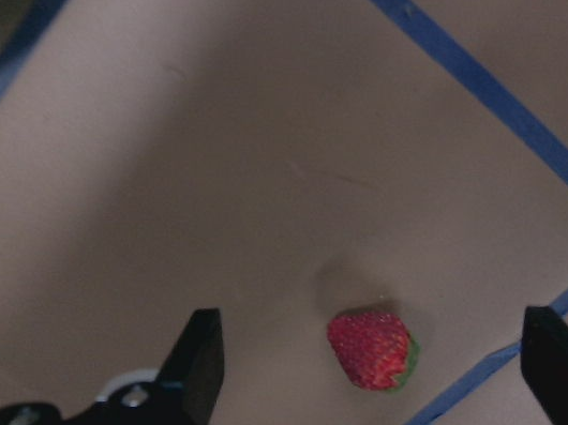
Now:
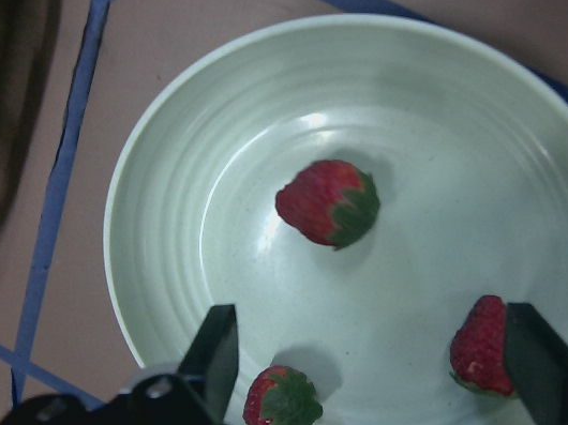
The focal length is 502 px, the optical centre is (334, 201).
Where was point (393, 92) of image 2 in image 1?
out of view
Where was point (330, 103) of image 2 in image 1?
out of view
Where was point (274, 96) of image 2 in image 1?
out of view
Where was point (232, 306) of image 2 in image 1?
on the gripper
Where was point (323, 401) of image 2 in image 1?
out of view
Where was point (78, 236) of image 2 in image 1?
out of view
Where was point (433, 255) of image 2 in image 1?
out of view
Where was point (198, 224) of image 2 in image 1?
out of view
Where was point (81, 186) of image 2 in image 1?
out of view
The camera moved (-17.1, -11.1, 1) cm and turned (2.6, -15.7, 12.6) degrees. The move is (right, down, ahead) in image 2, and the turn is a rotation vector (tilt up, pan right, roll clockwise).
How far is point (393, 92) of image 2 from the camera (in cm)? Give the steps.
Match in image 1: out of view, so can't triangulate
Estimated depth ≈ 17.3 cm
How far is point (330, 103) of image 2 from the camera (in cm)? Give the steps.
Match in image 1: out of view, so can't triangulate
Estimated depth ≈ 18.0 cm
